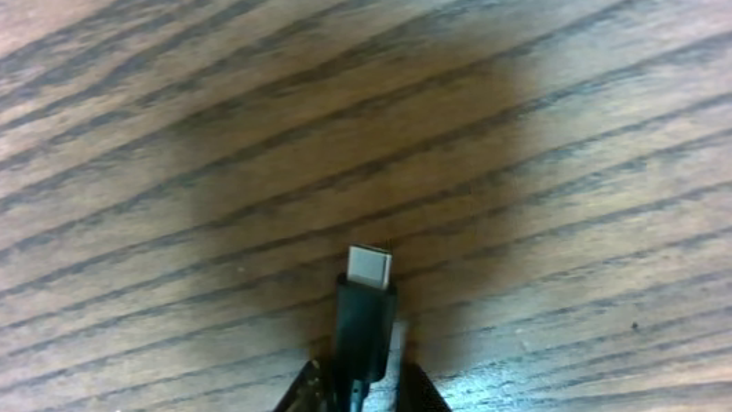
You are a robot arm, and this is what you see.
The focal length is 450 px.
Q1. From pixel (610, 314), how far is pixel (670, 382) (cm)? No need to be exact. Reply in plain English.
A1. About 2 centimetres.

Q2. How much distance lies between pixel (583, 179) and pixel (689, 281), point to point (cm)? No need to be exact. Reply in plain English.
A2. 3 centimetres or so.

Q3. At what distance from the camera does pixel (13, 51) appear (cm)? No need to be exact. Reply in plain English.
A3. I'd say 8 centimetres.

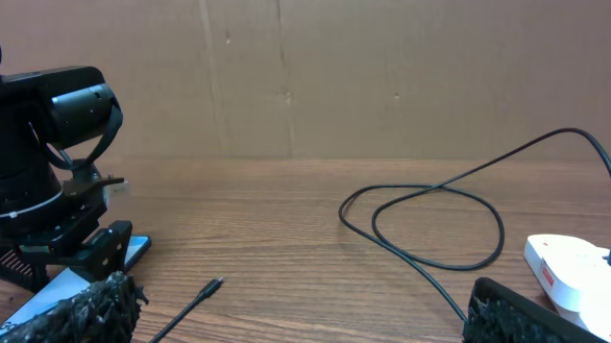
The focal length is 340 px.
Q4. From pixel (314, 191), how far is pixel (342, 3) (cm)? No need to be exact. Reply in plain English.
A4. About 30 centimetres.

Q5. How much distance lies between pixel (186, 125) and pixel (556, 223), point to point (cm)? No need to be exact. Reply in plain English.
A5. 62 centimetres or so.

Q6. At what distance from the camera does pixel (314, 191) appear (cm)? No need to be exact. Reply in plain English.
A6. I'd say 52 centimetres.

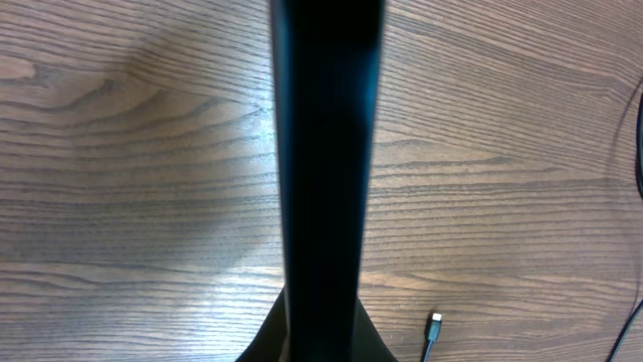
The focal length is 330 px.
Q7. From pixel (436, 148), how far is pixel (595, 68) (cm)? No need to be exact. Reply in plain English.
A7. About 20 centimetres.

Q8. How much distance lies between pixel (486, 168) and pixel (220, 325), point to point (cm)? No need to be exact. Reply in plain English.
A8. 27 centimetres or so.

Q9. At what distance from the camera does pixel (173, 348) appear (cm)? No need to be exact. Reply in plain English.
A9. I'd say 24 centimetres.

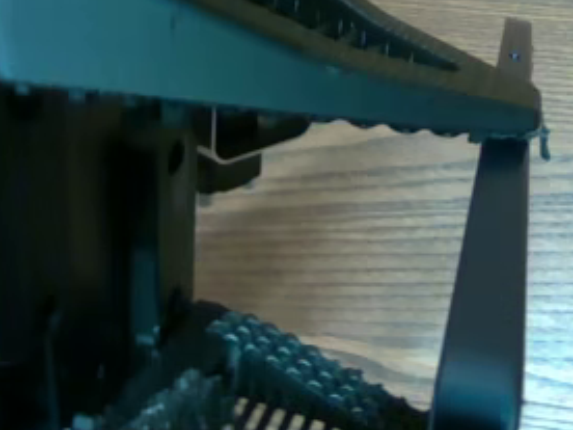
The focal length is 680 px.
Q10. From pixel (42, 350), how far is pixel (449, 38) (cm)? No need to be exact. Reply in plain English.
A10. About 29 centimetres.

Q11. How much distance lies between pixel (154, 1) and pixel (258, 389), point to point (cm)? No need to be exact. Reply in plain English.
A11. 11 centimetres or so.

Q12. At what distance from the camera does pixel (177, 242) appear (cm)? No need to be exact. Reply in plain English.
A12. I'd say 17 centimetres.

